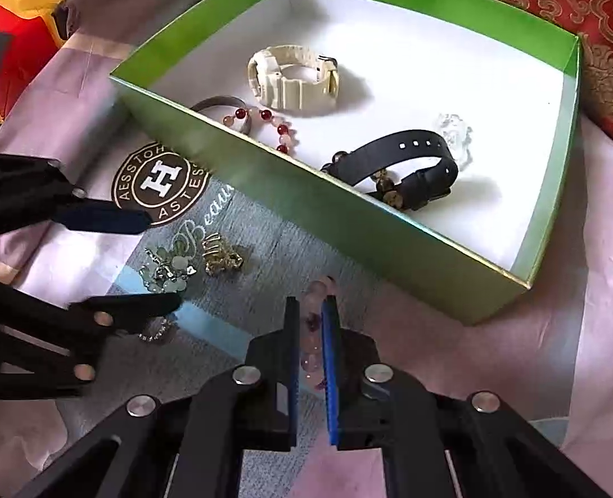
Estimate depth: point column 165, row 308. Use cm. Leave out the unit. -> 16.5
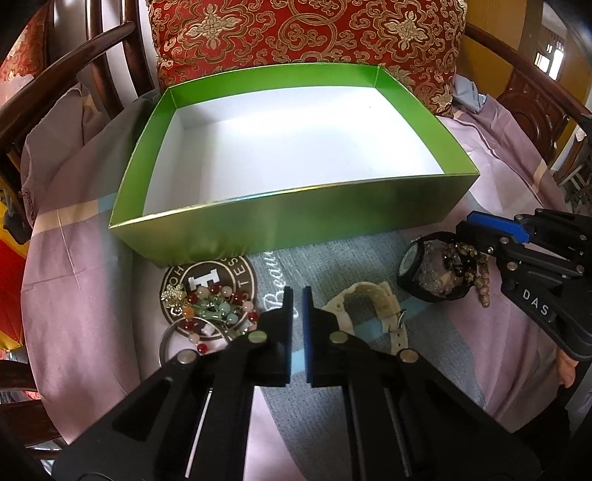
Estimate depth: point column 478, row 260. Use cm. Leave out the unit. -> 14.6
